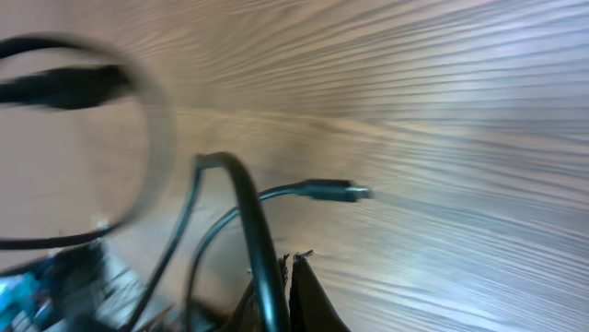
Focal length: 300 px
Is the surface at (479, 88) nearer the camera than the surface at (239, 258), or is it the reverse?
Should be the surface at (479, 88).
Depth to the surface at (464, 230), please.
It's 264mm away.
Who is nearer to the camera, the surface at (288, 196) or the surface at (402, 34)?
The surface at (402, 34) is in front.
If you measured straight from the surface at (427, 124) to the surface at (239, 258) with a ruler, what would you get?
I get 342mm.
How far is it from the surface at (479, 88) over to the surface at (402, 34)?
The distance is about 80mm.
